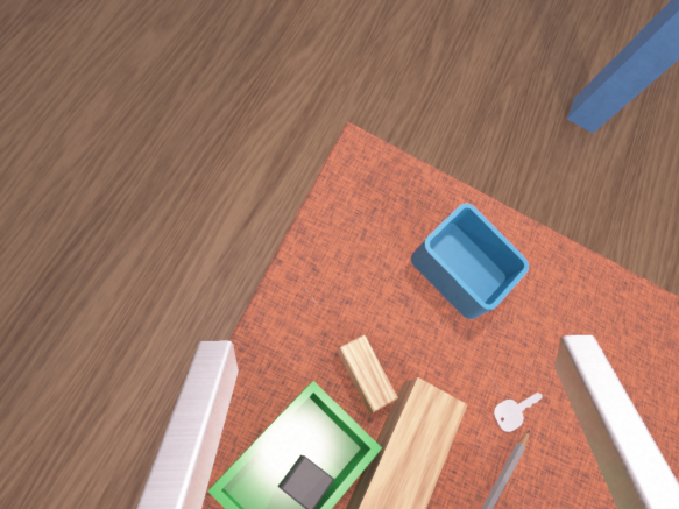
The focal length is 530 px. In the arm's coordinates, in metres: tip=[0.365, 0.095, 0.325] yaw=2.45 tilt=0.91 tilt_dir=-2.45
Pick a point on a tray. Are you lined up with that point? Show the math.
Tray: at (271, 464)
Where the gripper would land if lowered straight down: (292, 410)
Error right in the image ≈ -0.012 m
Error up in the image ≈ -0.041 m
Image right, in the arm's axes = (cos(yaw), sin(yaw)) = (cos(2.45), sin(2.45)) = (-0.770, 0.638)
Image up, in the arm's axes = (-sin(yaw), cos(yaw)) = (-0.638, -0.770)
Move = error right * image right + error up * image up = -0.012 * (-0.770, 0.638) + (-0.041) * (-0.638, -0.770) = (0.035, 0.024) m
Target = tip + move = (0.365, 0.095) + (0.035, 0.024) = (0.400, 0.119) m
Length of the move = sqrt(0.035^2 + 0.024^2) = 0.042 m
Lined up (within 0.02 m)? 0.042 >= 0.02, so no
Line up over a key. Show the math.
Key: at (513, 412)
Where the gripper would land if lowered straight down: (292, 410)
Error right in the image ≈ 0.214 m
Error up in the image ≈ -0.002 m
Image right, in the arm's axes = (cos(yaw), sin(yaw)) = (cos(2.45), sin(2.45)) = (-0.770, 0.638)
Image up, in the arm's axes = (-sin(yaw), cos(yaw)) = (-0.638, -0.770)
Move = error right * image right + error up * image up = 0.214 * (-0.770, 0.638) + (-0.002) * (-0.638, -0.770) = (-0.164, 0.138) m
Target = tip + move = (0.365, 0.095) + (-0.164, 0.138) = (0.201, 0.233) m
Length of the move = sqrt((-0.164)^2 + 0.138^2) = 0.214 m
Lined up before moving (within 0.02 m)? 0.214 >= 0.02, so no
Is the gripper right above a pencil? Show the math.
Pencil: at (492, 499)
Where the gripper would land if lowered straight down: (292, 410)
Error right in the image ≈ 0.182 m
Error up in the image ≈ -0.077 m
Image right, in the arm's axes = (cos(yaw), sin(yaw)) = (cos(2.45), sin(2.45)) = (-0.770, 0.638)
Image up, in the arm's axes = (-sin(yaw), cos(yaw)) = (-0.638, -0.770)
Move = error right * image right + error up * image up = 0.182 * (-0.770, 0.638) + (-0.077) * (-0.638, -0.770) = (-0.091, 0.175) m
Target = tip + move = (0.365, 0.095) + (-0.091, 0.175) = (0.274, 0.270) m
Length of the move = sqrt((-0.091)^2 + 0.175^2) = 0.197 m
Lined up (within 0.02 m)? 0.197 >= 0.02, so no
